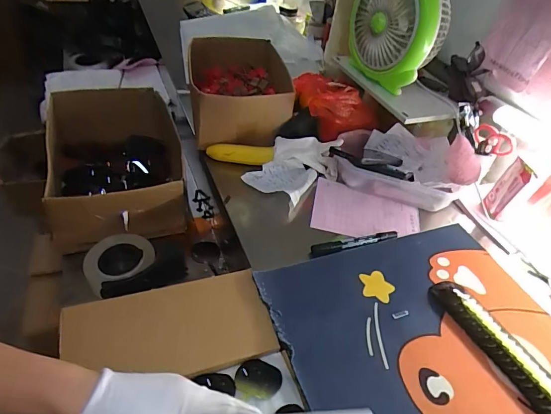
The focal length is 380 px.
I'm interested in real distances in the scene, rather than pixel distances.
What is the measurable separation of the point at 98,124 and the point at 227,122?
1.299ft

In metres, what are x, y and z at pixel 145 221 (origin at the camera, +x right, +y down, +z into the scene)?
(-0.256, 0.028, 0.746)

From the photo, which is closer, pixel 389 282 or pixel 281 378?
pixel 281 378

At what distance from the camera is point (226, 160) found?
0.813 metres

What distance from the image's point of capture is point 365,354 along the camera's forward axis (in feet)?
1.712

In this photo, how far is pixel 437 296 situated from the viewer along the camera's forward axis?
23.98 inches

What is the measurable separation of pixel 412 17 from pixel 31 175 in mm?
1114

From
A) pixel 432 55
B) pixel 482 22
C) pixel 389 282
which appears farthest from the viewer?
pixel 482 22

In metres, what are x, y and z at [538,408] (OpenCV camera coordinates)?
(0.333, 0.254, 0.478)

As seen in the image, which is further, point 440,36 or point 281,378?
point 440,36

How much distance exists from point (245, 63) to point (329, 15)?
0.392 metres

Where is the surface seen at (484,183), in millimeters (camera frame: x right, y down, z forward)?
(458, -51, 829)

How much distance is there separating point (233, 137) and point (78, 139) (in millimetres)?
436

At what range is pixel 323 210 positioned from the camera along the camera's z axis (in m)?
0.728

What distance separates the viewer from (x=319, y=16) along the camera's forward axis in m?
1.308

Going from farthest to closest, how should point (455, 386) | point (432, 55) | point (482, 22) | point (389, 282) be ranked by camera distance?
point (482, 22) > point (432, 55) > point (389, 282) > point (455, 386)

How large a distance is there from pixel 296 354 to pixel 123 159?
0.755 meters

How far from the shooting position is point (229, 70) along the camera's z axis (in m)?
1.035

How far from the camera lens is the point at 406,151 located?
2.659 ft

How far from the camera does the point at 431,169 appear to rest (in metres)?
0.812

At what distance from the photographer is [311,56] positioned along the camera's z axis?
1217mm

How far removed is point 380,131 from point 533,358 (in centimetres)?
49.5

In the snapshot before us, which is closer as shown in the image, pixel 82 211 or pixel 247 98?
pixel 82 211
